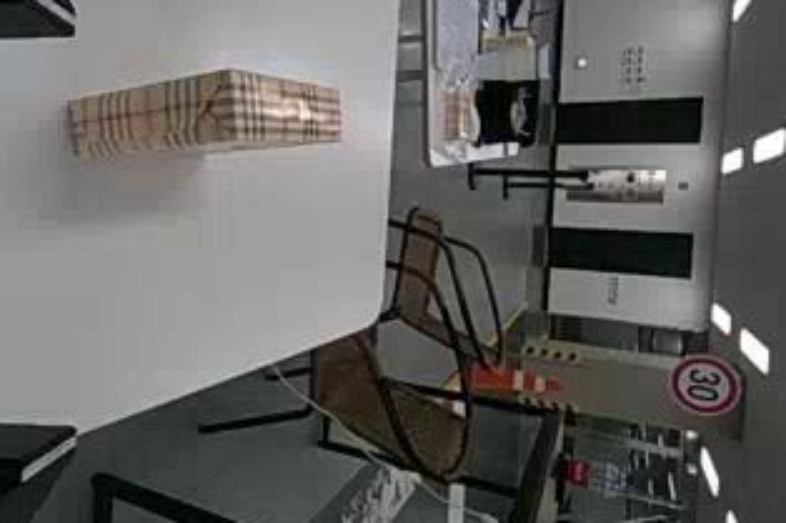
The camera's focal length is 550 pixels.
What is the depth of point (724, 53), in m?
8.313
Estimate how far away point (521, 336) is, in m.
8.239
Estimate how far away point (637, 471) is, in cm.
873.4
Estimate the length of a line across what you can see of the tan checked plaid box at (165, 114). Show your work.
Actual size ≈ 14.1 cm
Edge pixels: (70, 121), (340, 103)
Size in the image = √((340 - 70)² + (121 - 103)²) = 271 px
